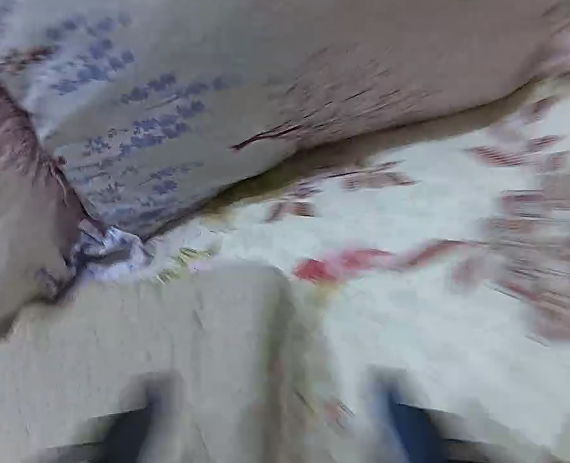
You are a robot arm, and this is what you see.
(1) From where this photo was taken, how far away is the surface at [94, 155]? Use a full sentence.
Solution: The camera is separated from the surface at [94, 155] by 242 millimetres.
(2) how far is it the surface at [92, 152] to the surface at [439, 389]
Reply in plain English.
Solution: Straight-line distance, the surface at [92, 152] to the surface at [439, 389]: 246 millimetres.
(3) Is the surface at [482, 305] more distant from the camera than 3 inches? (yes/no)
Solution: yes
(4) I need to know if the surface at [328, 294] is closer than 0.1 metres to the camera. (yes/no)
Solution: no
